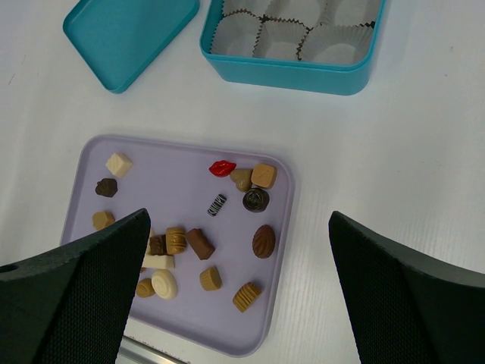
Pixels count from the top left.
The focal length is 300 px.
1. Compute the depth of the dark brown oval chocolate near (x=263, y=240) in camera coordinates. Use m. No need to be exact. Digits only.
0.32
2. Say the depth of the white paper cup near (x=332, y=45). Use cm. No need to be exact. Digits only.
34
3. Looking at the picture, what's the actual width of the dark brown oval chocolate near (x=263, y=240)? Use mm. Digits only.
25
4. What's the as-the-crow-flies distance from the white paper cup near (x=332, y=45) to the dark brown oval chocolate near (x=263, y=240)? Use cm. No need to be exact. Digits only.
23
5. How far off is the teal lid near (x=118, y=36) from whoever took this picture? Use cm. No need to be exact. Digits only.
45
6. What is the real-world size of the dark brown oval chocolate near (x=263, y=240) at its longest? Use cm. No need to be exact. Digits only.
3
